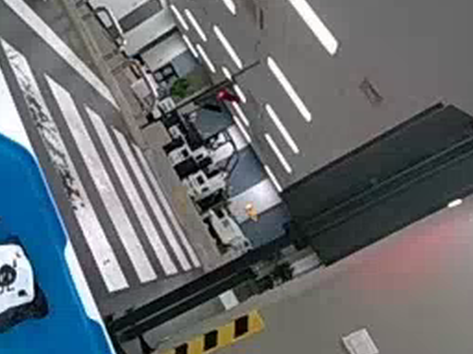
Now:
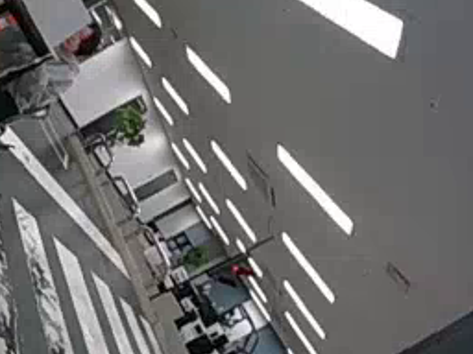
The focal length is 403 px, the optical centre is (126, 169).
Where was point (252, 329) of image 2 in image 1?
[234, 150]
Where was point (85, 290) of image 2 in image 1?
[80, 120]
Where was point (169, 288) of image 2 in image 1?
[157, 118]
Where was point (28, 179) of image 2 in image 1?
[10, 14]
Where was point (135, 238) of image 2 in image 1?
[122, 72]
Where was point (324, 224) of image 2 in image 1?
[309, 45]
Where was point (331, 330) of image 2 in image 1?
[303, 146]
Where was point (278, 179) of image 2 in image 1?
[268, 0]
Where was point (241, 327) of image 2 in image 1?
[224, 149]
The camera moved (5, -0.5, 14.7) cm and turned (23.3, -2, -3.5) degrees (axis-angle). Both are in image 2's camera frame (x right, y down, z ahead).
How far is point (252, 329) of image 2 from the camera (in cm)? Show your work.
In image 1: (234, 150)
Lens distortion: small
Corrected for the turn = (234, 150) rotated by (-23.3, 2, 3.5) degrees = (253, 329)
Parallax in x = 253 − 252 = 1 px, too small to triangulate
Estimated depth ≈ 929.9 cm
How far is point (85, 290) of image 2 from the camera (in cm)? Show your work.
In image 1: (80, 120)
Lens distortion: small
Corrected for the turn = (80, 120) rotated by (-23.3, 2, 3.5) degrees = (91, 285)
Parallax in x = 91 − 85 = 6 px, too small to triangulate
Estimated depth ≈ 402.7 cm
